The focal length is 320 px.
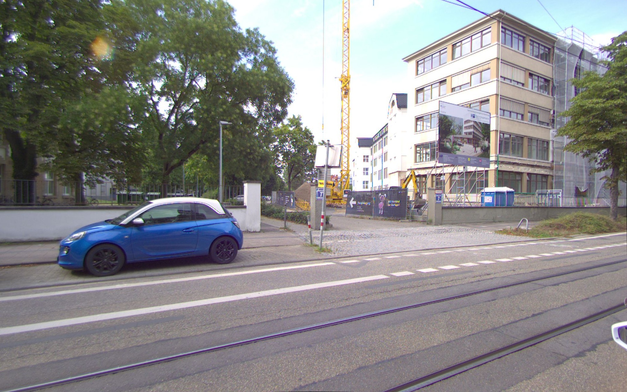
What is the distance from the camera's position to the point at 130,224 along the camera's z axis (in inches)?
256

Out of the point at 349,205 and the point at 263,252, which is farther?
the point at 349,205

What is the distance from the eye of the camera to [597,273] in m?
6.46

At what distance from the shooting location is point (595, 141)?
18.8 meters

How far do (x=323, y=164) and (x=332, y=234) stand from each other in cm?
336

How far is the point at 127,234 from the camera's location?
6.43 metres

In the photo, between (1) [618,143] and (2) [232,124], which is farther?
(1) [618,143]

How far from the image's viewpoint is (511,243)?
11.3m

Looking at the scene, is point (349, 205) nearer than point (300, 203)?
Yes

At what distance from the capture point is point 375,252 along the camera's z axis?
929 cm

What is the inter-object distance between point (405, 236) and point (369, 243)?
248 cm

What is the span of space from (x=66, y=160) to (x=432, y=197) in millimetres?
21356

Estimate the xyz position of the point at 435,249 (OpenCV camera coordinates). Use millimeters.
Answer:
(3638, 1479, 9750)

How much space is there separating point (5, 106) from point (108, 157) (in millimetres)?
5300

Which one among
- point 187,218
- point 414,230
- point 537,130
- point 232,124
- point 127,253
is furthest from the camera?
point 537,130

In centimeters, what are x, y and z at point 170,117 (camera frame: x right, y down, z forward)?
(-780, -419, 1731)

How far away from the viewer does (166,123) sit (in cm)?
1736

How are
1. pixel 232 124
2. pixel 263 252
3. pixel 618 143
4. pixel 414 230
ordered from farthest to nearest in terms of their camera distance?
pixel 618 143 > pixel 232 124 > pixel 414 230 > pixel 263 252

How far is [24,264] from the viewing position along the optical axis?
22.4 feet

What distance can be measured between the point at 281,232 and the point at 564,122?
21588 mm

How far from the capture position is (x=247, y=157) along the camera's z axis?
730 inches

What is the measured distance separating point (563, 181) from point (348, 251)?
144ft

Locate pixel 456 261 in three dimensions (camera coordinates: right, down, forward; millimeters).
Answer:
(3312, 1427, 7568)
